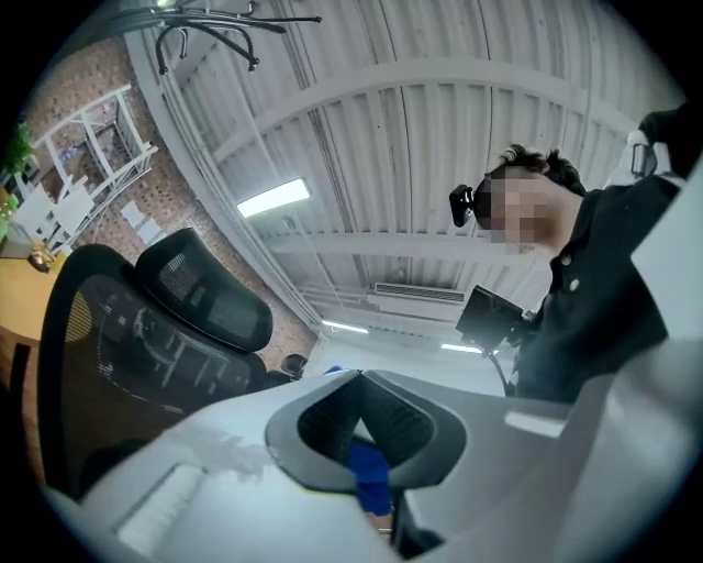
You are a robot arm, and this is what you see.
<question>Which one is closer to the lens, pixel (355, 345) or pixel (488, 251), in this image?</question>
<answer>pixel (488, 251)</answer>
<question>What distance is pixel (243, 383) from the camera at (meters)?</question>
<answer>0.35</answer>
<question>Depth to pixel (367, 315), please. (Unit: meters)</question>
<answer>3.93</answer>
<question>Could you estimate how far pixel (227, 246) is from the camera (meters)?</question>
<answer>2.42</answer>
<question>Can you measure pixel (227, 246) to pixel (367, 315) (meters)?</question>
<answer>3.23</answer>
<question>Pixel (243, 383) is how far from pixel (286, 286) (meters)?</question>
<answer>3.18</answer>
<question>Can you tell how far pixel (240, 266) is from the camera (meters)?</question>
<answer>2.68</answer>
<question>Is distance camera to pixel (286, 286) smaller than 5 metres? Yes or no?</question>
<answer>yes</answer>
